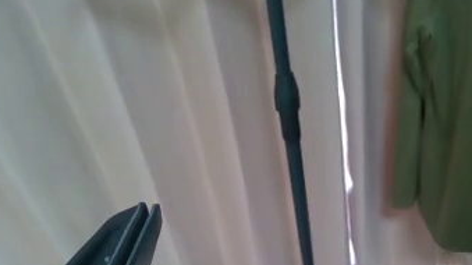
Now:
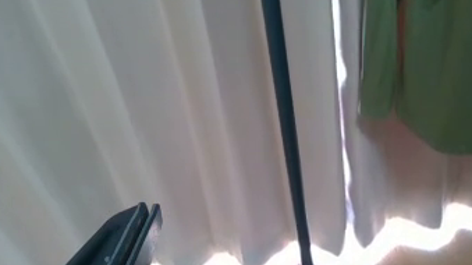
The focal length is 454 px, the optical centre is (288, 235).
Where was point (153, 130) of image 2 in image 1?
[185, 231]
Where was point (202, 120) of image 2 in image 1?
[228, 223]
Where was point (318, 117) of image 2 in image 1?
[327, 219]
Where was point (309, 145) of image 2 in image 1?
[319, 239]
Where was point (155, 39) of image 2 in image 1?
[190, 165]
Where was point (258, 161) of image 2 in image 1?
[274, 251]
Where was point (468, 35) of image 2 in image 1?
[453, 177]
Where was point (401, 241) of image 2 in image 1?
out of view
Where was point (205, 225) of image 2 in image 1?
out of view
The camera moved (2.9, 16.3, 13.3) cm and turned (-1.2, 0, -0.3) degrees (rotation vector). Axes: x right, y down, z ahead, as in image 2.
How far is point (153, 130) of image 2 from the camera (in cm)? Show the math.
In image 1: (185, 231)
Lens distortion: small
Without the rotation = (185, 231) rotated by (1.2, 0, 0.3) degrees = (185, 221)
Parallax in y = 221 - 130 = 91 px
Pixels from centre = 221 - 235 = -14 px
Depth = (focal length × move down - pixels from centre × move ahead) / parallax = (454 × 16.3 - (-14) × 13.3) / 91 = (7400.2 - (-186.2)) / 91 = 7586.4 / 91 = 83.4 cm
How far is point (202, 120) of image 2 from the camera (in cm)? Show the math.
In image 1: (228, 223)
Lens distortion: small
Without the rotation = (228, 223) rotated by (1.2, 0, 0.3) degrees = (228, 213)
Parallax in y = 213 - 120 = 93 px
Pixels from centre = 213 - 235 = -22 px
Depth = (focal length × move down - pixels from centre × move ahead) / parallax = (454 × 16.3 - (-22) × 13.3) / 93 = (7400.2 - (-292.6)) / 93 = 7692.8 / 93 = 82.7 cm
